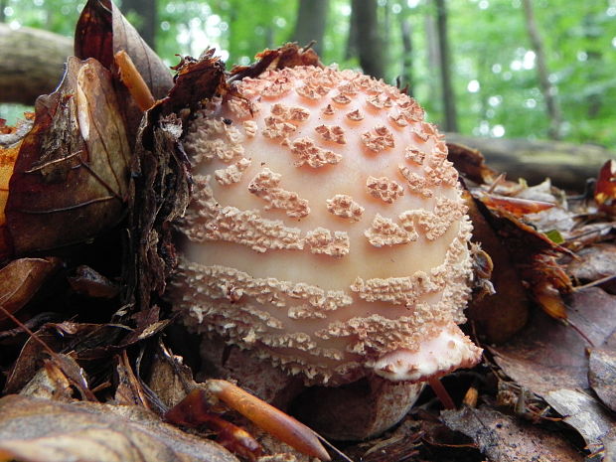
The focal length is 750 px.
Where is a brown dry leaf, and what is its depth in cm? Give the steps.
Position in the image: (164, 178)
Opposite edges: (136, 305), (192, 61)
Size in the image = √((192 - 136)² + (305 - 61)²) = 250 px
True size ≈ 5.3 cm
Distance = focal length · true size / size in the image = 750 · 5.3 / 250 = 15.9 cm
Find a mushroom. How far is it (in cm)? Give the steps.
Position in the image: (326, 239)
Opposite edges: (263, 73), (397, 418)
Size in the image = √((397 - 263)² + (418 - 73)²) = 370 px
True size ≈ 7.7 cm
Distance = focal length · true size / size in the image = 750 · 7.7 / 370 = 15.6 cm
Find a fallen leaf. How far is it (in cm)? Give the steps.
Position in the image: (70, 165)
Opposite edges: (46, 248), (99, 64)
Size in the image = √((99 - 46)² + (248 - 64)²) = 191 px
True size ≈ 4.0 cm
Distance = focal length · true size / size in the image = 750 · 4.0 / 191 = 15.7 cm
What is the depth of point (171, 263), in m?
0.153
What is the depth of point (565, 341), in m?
0.193
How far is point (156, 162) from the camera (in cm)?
15.8
